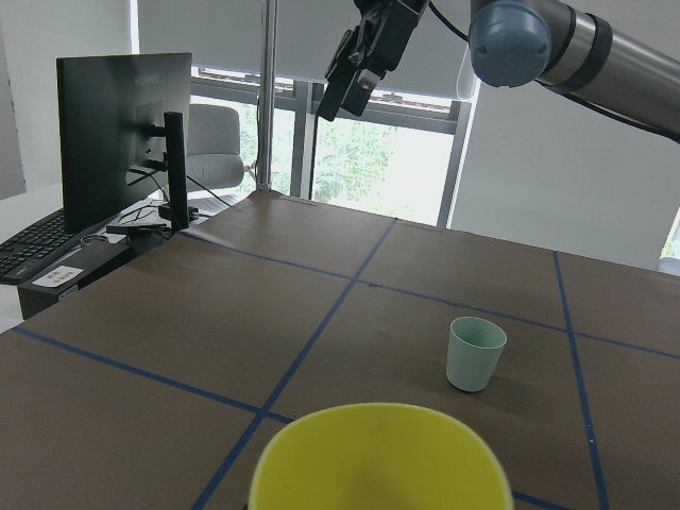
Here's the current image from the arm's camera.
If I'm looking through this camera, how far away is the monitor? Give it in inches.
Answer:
Roughly 38.8 inches.
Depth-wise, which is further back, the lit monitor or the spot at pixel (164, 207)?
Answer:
No lit monitor in view.
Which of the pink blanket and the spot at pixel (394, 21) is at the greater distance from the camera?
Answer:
Not in the image.
